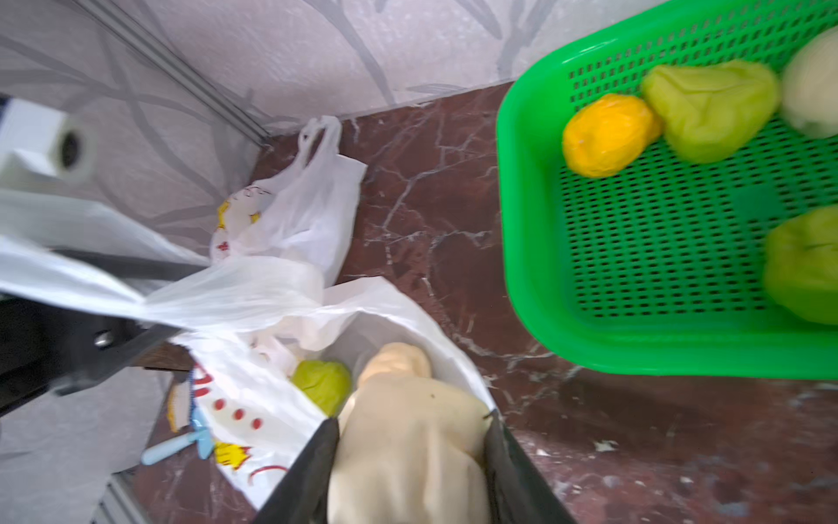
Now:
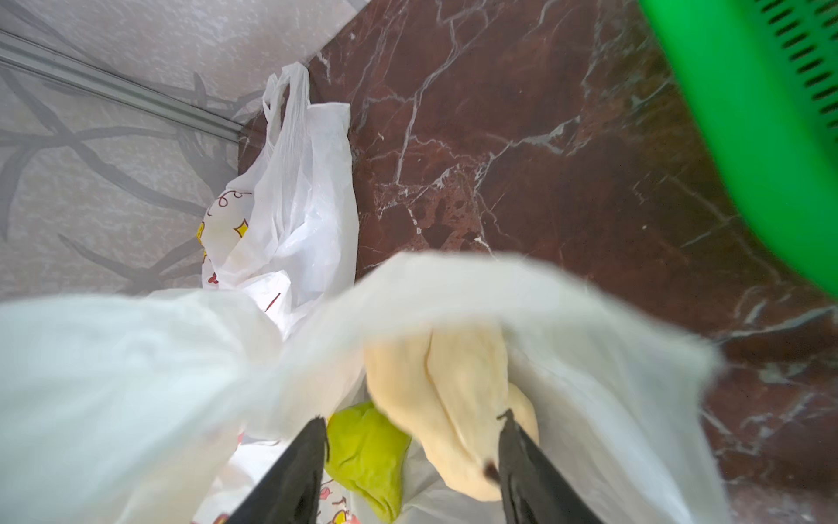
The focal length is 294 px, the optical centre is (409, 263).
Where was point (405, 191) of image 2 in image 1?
[387, 235]
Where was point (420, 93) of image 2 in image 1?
[414, 179]
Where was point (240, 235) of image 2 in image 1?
[252, 221]
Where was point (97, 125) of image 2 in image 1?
[154, 94]
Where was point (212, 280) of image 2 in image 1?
[221, 247]
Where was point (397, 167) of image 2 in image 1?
[387, 217]
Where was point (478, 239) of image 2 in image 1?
[424, 278]
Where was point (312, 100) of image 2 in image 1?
[339, 149]
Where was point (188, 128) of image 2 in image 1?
[224, 120]
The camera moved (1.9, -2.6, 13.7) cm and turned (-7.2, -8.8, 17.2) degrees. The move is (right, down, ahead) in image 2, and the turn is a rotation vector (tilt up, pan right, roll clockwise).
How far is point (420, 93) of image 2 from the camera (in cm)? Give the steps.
Match in image 1: (414, 179)
Lens distortion: small, but non-square pixels can throw off triangulation
Estimated depth ≈ 27.9 cm
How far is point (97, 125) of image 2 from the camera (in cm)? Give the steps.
Match in image 1: (154, 94)
Lens distortion: small, but non-square pixels can throw off triangulation
Estimated depth ≈ 47.5 cm
